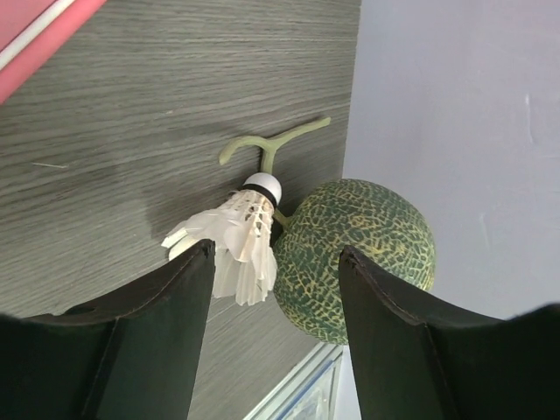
Q: To bring the shuttlecock to the green netted melon, should the robot move it toward the left or the right side of the image?
A: right
Q: If we drive the gripper forward 2.8 centimetres, do the fingertips stop short of the point where they'd be even with the green netted melon?
A: yep
